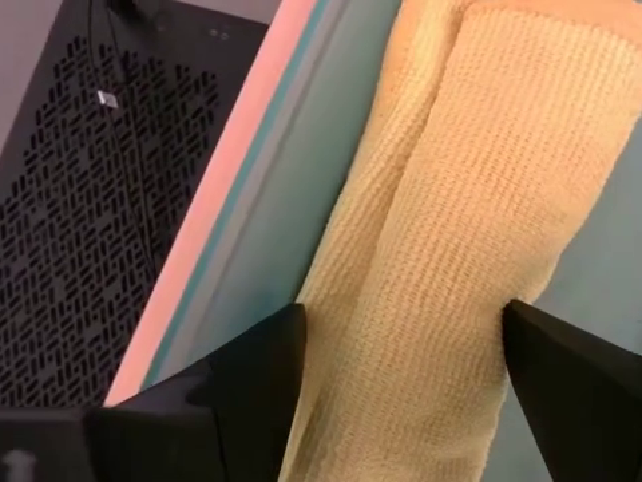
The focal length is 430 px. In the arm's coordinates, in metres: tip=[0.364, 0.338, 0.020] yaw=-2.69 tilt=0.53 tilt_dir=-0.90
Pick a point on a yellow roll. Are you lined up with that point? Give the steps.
Yellow roll: at (464, 268)
Where the gripper would land: (399, 322)
Gap right in the picture ≈ 0.016 m
Gap up in the picture ≈ 0.011 m
Picture right, in the arm's axes = (cos(yaw), sin(yaw)) = (cos(-2.69), sin(-2.69)) = (-0.900, -0.436)
Picture up, in the arm's axes = (-sin(yaw), cos(yaw)) = (0.436, -0.900)
Move = gap right × picture right + gap up × picture up = 0.016 × (-0.900, -0.436) + 0.011 × (0.436, -0.900) = (-0.010, -0.017) m
Target = tip + move = (0.364, 0.338) + (-0.010, -0.017) = (0.354, 0.321) m
Length of the move = √((-0.010)² + (-0.017)²) = 0.01972 m
Lined up (within 0.02 m)? 0.01972 < 0.02, so yes
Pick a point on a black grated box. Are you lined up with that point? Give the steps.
Black grated box: at (62, 213)
Where the gripper would land: (399, 322)
Gap right in the picture ≈ -0.314 m
Gap up in the picture ≈ 0.098 m
Picture right, in the arm's axes = (cos(yaw), sin(yaw)) = (cos(-2.69), sin(-2.69)) = (-0.900, -0.436)
Picture up, in the arm's axes = (-sin(yaw), cos(yaw)) = (0.436, -0.900)
Move = gap right × picture right + gap up × picture up = -0.314 × (-0.900, -0.436) + 0.098 × (0.436, -0.900) = (0.325, 0.049) m
Target = tip + move = (0.364, 0.338) + (0.325, 0.049) = (0.689, 0.387) m
Length of the move = √(0.325² + 0.049²) = 0.329 m
Lined up (within 0.02 m)? 0.329 ≥ 0.02, so no
